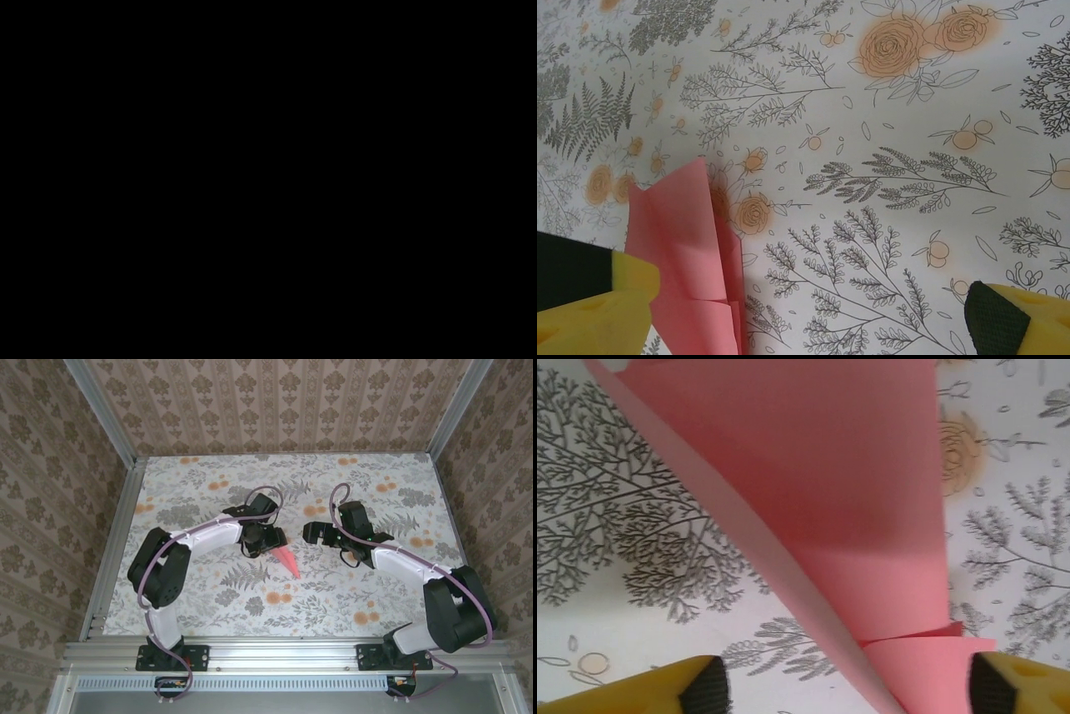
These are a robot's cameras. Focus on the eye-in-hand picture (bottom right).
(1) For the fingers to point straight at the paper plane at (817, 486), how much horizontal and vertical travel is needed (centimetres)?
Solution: 0.8 left, 3.4 up
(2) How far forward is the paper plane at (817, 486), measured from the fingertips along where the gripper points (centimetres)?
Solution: 3.5
